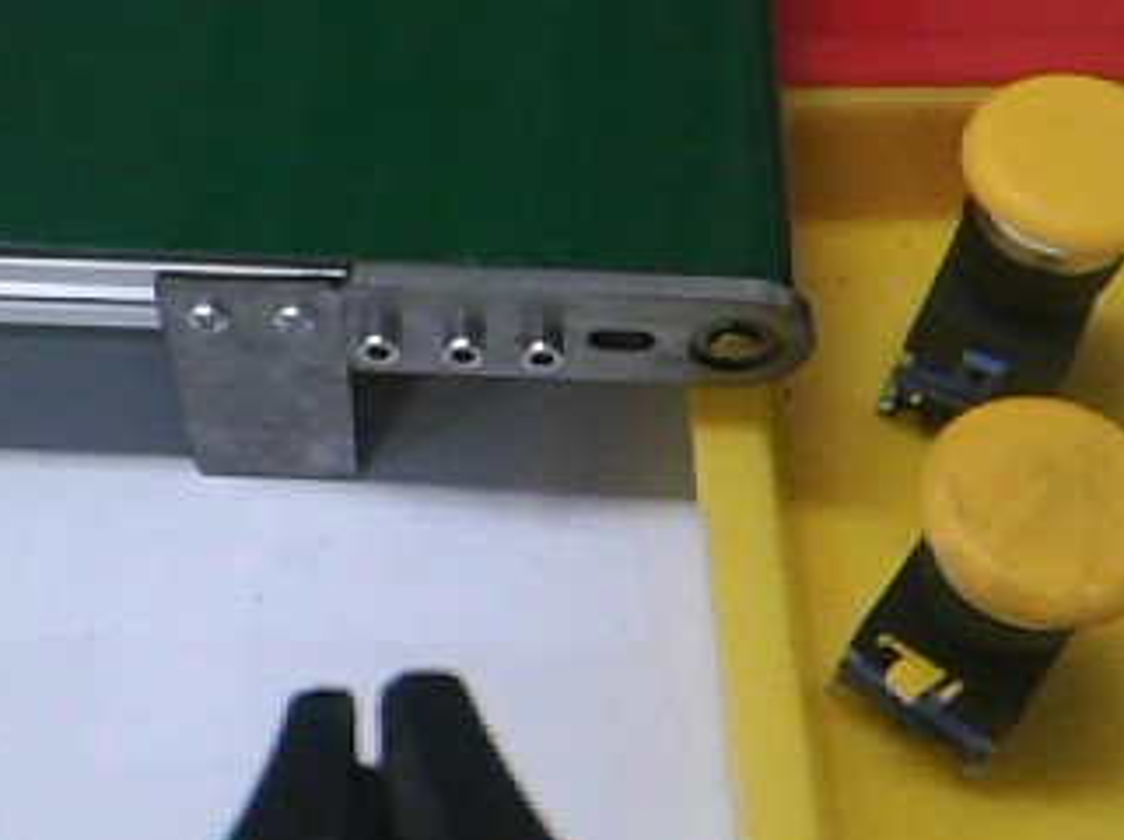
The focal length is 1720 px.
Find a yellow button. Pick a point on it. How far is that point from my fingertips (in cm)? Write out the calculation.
Where the fingertips would meet: pixel (407, 821), depth: about 11.7 cm
Yellow button: pixel (1048, 512), depth: about 26.3 cm
Ahead = object depth - fingertip depth = 26.3 - 11.7 = 14.6 cm
Right of the fingertips: about 10.1 cm
Down from the fingertips: about -0.7 cm
Distance = sqrt(ahead^2 + right^2 + down^2) = sqrt(14.6^2 + 10.1^2 + (-0.7)^2) = 17.8 cm
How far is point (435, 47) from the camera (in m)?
0.326
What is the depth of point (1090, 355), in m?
0.367
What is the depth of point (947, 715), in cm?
29.9
